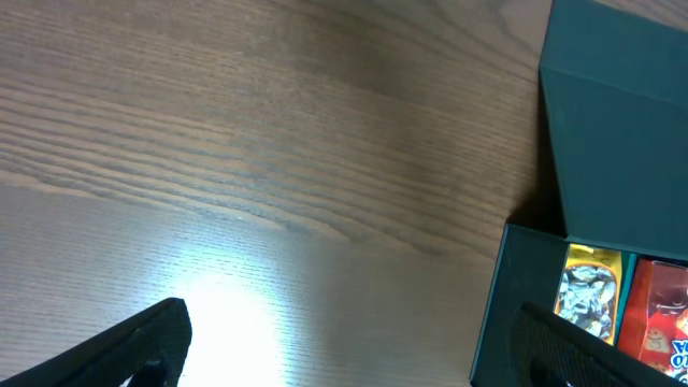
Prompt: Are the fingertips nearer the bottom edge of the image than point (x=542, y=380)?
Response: no

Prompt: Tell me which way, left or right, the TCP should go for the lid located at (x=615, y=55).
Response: right

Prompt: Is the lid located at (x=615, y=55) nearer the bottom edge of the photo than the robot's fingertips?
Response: no

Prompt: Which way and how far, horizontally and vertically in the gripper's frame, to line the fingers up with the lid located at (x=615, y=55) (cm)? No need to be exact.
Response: right: 29 cm, then up: 4 cm

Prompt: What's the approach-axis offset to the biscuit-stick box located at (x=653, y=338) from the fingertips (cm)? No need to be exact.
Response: around 16 cm

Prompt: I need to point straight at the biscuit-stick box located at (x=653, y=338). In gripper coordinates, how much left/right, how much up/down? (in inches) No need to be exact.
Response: right: 11 in, then down: 8 in

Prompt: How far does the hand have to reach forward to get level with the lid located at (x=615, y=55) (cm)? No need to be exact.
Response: around 33 cm

